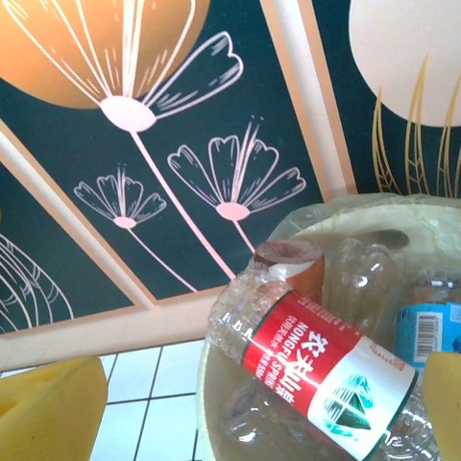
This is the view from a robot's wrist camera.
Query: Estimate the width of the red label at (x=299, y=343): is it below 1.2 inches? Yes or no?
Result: No
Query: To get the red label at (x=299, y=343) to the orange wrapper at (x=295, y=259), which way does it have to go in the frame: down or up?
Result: up
